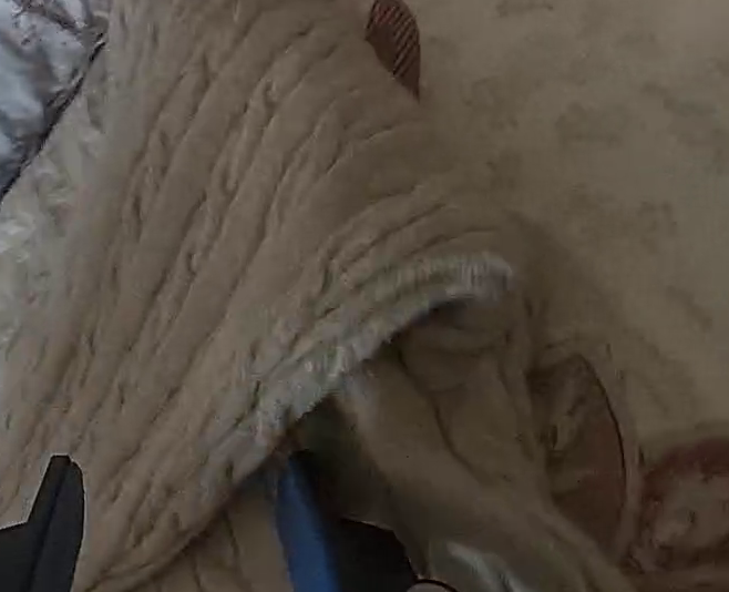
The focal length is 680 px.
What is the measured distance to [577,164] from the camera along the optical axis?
0.372 feet

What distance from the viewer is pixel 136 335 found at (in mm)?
158

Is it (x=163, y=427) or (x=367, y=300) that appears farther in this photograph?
(x=163, y=427)

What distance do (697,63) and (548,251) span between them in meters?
0.04

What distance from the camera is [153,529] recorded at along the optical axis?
142mm

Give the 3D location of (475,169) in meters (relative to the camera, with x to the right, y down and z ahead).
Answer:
(0.022, -0.023, 0.127)

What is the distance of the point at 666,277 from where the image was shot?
10.0cm

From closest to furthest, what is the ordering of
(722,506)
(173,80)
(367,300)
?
(722,506), (367,300), (173,80)

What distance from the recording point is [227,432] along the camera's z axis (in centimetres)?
12.9

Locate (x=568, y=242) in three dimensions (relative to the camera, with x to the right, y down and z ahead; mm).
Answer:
(35, -9, 112)

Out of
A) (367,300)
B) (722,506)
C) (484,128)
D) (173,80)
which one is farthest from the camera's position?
(173,80)

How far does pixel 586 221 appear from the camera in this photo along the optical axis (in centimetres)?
11.0

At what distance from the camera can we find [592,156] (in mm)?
112

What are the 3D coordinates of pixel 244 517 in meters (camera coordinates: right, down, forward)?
(-0.024, 0.047, 0.140)

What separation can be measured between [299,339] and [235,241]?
0.03 m

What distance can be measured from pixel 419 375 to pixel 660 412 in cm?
4.0

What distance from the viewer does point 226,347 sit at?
0.13 meters

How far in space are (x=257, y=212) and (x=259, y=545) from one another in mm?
68

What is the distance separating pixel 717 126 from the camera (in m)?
0.10

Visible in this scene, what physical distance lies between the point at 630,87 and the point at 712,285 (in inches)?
1.45

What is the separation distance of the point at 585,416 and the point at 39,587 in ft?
0.28

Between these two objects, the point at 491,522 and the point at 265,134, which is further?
the point at 265,134

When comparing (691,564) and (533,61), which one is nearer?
(691,564)
